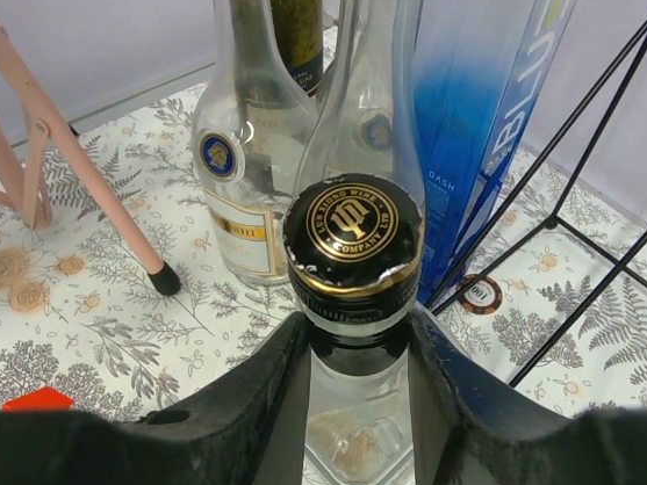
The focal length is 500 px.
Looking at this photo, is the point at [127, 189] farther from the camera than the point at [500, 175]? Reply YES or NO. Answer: YES
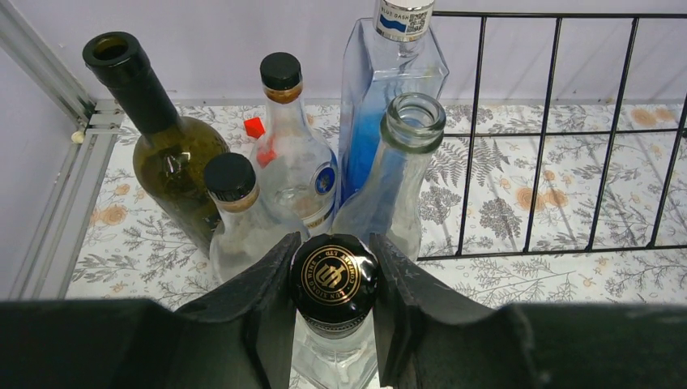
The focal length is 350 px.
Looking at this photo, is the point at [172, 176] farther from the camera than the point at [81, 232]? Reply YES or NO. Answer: NO
